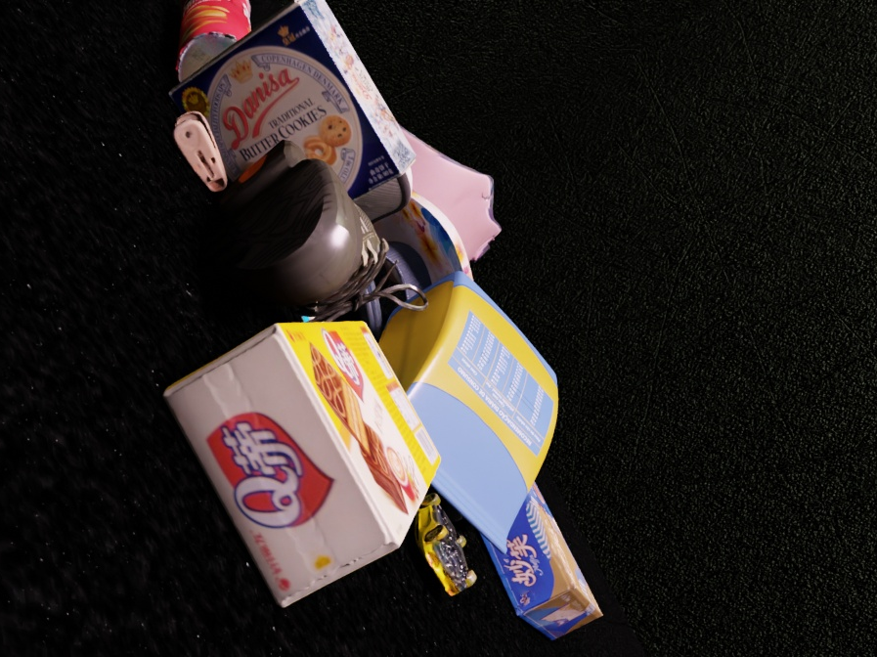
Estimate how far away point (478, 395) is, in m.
0.73
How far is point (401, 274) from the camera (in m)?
0.92
